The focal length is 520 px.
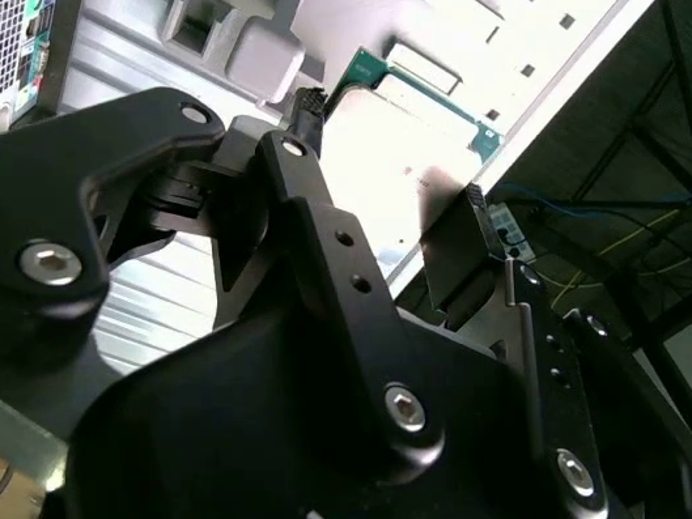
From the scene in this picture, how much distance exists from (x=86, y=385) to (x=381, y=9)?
1.115 feet

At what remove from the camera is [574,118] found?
1.246 m

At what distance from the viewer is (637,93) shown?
120.2 cm

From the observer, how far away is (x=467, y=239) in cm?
14.2

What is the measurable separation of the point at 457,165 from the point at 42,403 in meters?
0.117

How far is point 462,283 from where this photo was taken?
0.139 metres

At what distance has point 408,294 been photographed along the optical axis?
1.633m

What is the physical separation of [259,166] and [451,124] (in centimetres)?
5.9

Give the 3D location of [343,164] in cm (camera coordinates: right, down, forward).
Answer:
(-0.1, -2.6, 14.3)

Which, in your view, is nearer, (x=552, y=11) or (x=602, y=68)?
(x=552, y=11)

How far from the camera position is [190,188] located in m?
0.105

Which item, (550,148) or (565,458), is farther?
(550,148)

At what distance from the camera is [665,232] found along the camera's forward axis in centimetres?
145.9

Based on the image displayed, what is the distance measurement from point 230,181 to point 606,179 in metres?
1.422

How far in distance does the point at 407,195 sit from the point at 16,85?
0.305m

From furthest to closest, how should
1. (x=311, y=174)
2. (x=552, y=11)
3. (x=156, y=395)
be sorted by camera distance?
(x=552, y=11) → (x=311, y=174) → (x=156, y=395)

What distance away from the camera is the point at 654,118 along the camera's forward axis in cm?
123.0

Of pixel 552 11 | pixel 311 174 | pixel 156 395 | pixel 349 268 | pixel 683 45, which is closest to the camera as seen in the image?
pixel 156 395

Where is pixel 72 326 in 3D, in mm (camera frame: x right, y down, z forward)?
(-33, 8, 62)

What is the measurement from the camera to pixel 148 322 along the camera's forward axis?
0.550 meters

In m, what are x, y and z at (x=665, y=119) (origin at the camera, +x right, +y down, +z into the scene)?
(0.765, -0.336, 1.232)

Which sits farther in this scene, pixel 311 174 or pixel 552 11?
pixel 552 11

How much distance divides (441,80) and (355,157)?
251 millimetres
